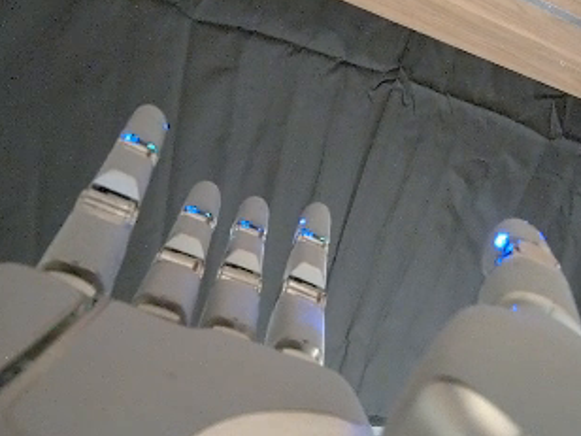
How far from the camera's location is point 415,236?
0.958 m

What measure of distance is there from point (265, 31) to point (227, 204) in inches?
12.25

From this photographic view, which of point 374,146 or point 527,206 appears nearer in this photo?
point 374,146

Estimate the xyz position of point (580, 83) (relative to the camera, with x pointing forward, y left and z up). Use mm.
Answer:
(723, -512, 217)

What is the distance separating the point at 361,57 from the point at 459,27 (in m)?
0.203

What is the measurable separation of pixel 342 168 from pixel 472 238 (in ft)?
1.235

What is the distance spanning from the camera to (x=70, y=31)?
2.294 ft

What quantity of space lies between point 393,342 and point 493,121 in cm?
53.6

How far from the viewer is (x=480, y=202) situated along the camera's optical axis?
959 millimetres

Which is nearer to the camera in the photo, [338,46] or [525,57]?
[525,57]

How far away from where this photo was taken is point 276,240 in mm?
900

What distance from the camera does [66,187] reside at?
791 mm

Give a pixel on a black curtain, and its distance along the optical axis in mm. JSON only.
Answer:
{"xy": [274, 123], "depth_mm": 811}

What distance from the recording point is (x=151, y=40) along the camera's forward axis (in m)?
0.723

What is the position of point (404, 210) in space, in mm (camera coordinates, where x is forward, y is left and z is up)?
(932, -259, 15)

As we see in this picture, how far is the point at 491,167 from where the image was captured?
3.052 ft

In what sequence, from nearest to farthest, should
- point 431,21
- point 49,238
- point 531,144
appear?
point 431,21 → point 49,238 → point 531,144

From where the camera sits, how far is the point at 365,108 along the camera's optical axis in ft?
2.730
